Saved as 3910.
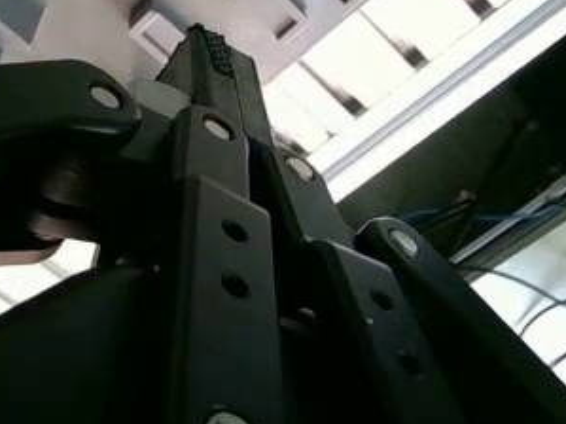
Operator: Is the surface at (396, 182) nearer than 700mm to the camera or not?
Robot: no
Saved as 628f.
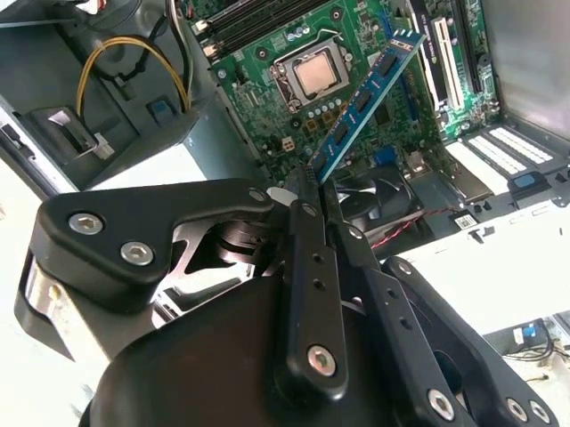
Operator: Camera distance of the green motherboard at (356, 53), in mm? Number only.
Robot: 330
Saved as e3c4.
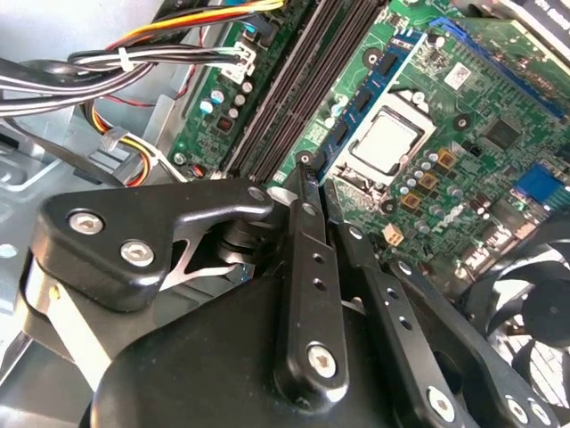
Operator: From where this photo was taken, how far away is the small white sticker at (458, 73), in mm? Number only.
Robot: 213
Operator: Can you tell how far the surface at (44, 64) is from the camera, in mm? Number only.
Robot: 148
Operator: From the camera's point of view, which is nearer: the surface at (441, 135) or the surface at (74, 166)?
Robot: surface at (74, 166)
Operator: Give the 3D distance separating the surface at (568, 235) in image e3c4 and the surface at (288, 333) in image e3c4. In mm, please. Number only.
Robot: 207
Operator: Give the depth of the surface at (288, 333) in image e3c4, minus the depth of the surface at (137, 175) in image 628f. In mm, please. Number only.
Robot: -168
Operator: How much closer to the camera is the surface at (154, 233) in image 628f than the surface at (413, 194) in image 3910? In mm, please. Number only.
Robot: 1460
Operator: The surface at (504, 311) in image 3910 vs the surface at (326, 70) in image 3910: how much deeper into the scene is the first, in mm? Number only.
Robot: 1170
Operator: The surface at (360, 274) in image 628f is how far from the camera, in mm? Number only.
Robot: 100
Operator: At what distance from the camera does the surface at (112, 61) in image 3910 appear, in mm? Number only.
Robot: 363
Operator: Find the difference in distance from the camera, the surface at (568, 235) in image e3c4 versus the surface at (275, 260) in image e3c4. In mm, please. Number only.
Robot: 88
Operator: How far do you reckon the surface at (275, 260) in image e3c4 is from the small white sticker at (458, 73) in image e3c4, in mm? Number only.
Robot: 180
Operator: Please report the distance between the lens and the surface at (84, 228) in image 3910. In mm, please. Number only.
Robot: 116
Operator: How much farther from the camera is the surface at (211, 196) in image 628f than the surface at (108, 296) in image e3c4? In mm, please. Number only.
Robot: 36
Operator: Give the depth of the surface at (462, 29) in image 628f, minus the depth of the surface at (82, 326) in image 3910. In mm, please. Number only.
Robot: 237
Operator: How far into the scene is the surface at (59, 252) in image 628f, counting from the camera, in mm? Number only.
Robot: 70
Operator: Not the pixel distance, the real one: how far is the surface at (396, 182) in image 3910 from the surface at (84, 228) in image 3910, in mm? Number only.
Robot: 1432
